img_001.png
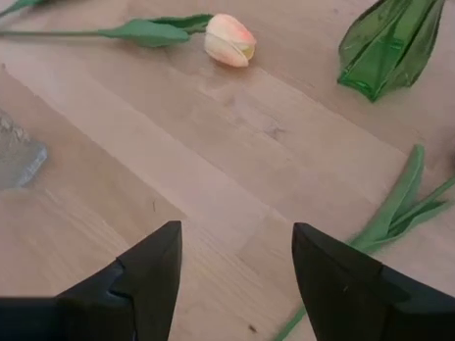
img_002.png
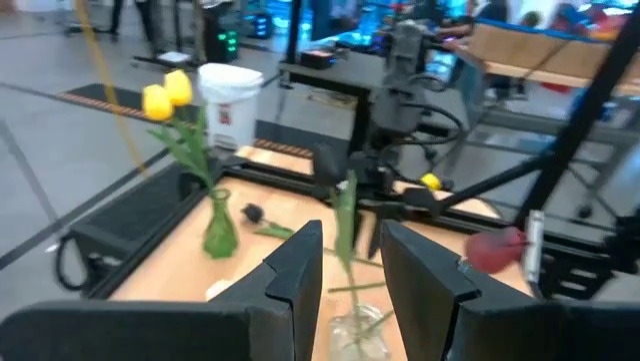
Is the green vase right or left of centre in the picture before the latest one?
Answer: right
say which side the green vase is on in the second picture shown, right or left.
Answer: left
